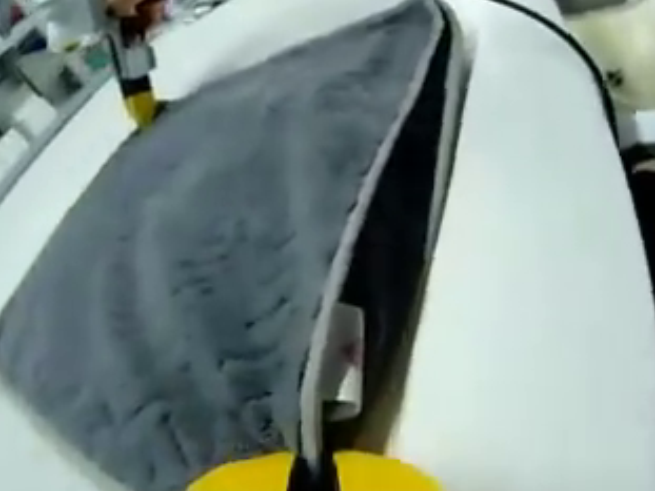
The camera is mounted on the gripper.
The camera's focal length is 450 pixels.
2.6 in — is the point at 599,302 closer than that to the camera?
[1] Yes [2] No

[2] No

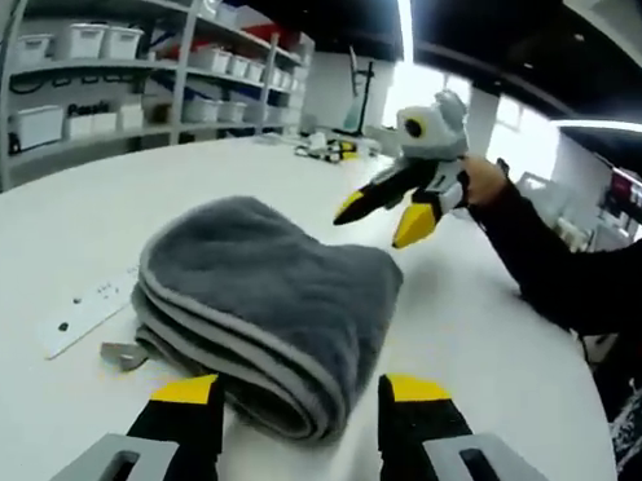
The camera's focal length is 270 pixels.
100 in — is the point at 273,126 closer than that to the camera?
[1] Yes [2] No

[2] No

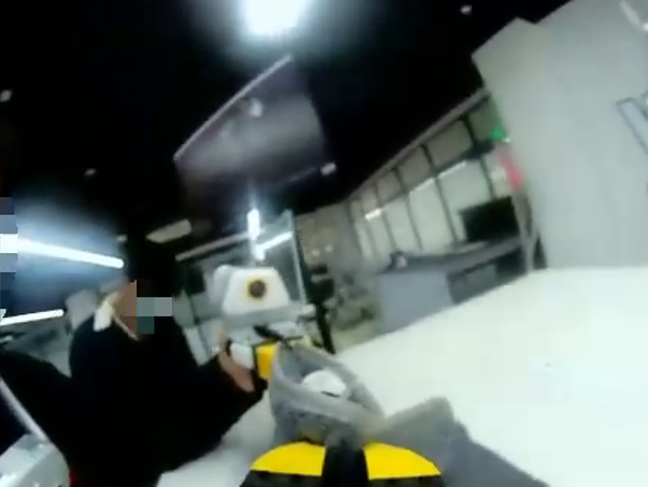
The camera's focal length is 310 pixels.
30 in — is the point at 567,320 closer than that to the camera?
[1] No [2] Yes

[2] Yes

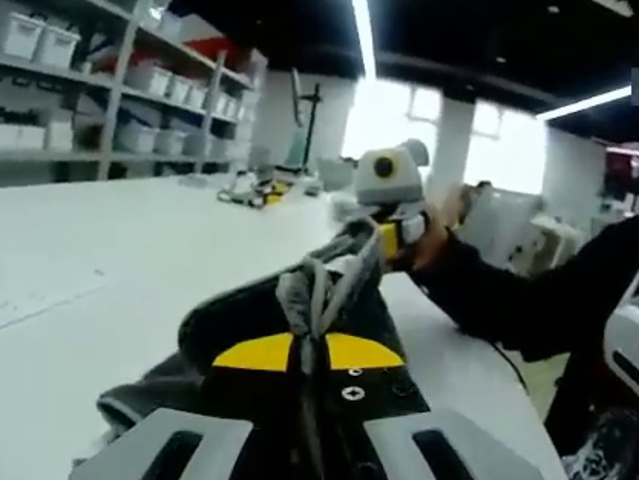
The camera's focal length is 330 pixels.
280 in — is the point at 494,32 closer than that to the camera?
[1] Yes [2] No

[1] Yes

